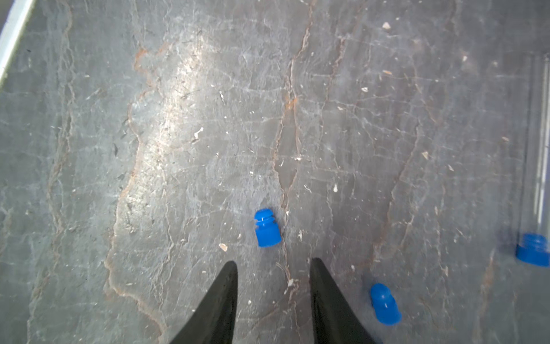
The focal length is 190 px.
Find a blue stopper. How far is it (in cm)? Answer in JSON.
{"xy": [388, 314], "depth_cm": 13.5}
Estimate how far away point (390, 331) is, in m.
0.15
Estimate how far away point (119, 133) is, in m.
0.12
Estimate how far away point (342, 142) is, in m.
0.14
